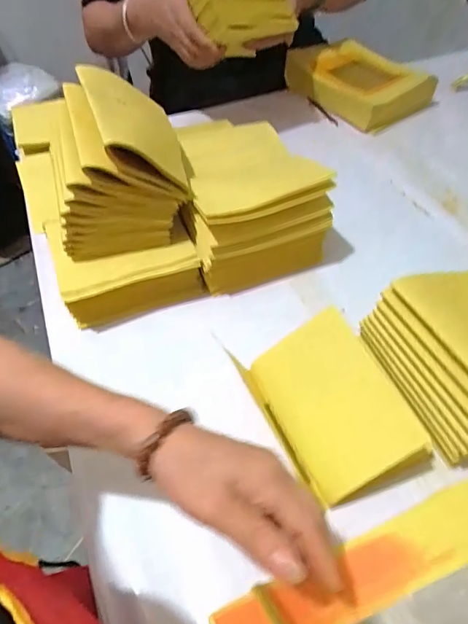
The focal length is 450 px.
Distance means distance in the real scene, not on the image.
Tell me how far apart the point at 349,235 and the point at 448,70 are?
1.594 ft

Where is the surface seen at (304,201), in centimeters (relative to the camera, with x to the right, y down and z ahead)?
(7.8, -12.3, 49.5)

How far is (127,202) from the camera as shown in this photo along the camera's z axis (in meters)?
0.461

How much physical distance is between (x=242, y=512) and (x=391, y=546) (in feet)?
0.495

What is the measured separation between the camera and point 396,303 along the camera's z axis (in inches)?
17.46

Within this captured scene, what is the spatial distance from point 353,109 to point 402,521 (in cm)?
68.1

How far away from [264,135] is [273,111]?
0.317 meters

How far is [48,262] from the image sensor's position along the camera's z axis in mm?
597

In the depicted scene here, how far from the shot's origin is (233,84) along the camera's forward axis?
3.584 ft

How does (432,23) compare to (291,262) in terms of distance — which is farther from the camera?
(432,23)

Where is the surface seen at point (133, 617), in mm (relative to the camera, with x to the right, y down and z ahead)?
(-82, 248, 361)

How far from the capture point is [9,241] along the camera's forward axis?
6.000 feet

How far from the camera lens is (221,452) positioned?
26.5cm

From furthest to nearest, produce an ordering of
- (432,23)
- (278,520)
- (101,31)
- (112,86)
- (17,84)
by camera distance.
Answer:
1. (17,84)
2. (432,23)
3. (101,31)
4. (112,86)
5. (278,520)

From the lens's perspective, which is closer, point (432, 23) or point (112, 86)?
point (112, 86)

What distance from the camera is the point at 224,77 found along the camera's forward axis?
1077 millimetres

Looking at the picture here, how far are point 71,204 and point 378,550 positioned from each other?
0.407m

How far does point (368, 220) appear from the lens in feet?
2.252

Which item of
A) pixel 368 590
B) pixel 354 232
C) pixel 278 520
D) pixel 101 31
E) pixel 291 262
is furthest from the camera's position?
pixel 101 31

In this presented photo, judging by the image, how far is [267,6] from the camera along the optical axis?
2.036 ft

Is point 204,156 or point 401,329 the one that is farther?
point 204,156

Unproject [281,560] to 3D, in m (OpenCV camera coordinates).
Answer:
(0.026, 0.134, 0.240)

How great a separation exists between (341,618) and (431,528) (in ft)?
0.313
